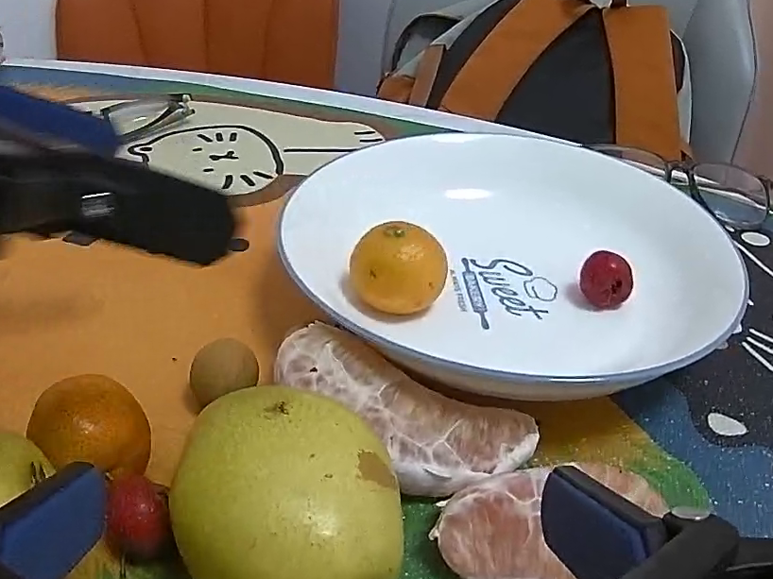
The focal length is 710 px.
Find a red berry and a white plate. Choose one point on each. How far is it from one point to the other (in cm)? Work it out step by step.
Red berry: pixel (608, 272), depth ~ 28.9 cm
White plate: pixel (518, 212), depth ~ 35.8 cm
Gap across the image ~ 4.0 cm
Depth gap = 35.8 - 28.9 = 6.9 cm
Distance = sqrt(gap across the image**2 + depth gap**2) = sqrt(4.0**2 + 6.9**2) = 8.0 cm
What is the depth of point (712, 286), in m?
0.268
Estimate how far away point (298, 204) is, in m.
0.318
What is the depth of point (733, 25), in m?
0.630
